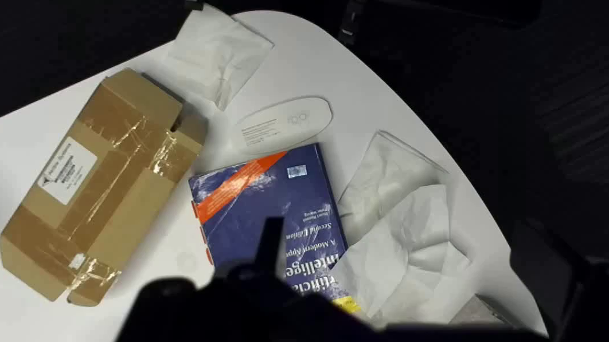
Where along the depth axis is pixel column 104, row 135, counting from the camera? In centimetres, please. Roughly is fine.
55 cm

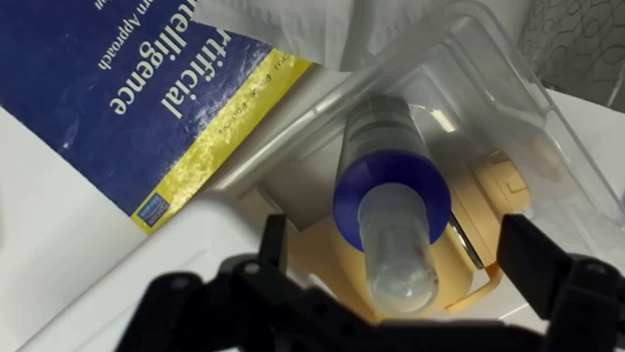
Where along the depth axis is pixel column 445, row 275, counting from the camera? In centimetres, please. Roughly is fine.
25 cm

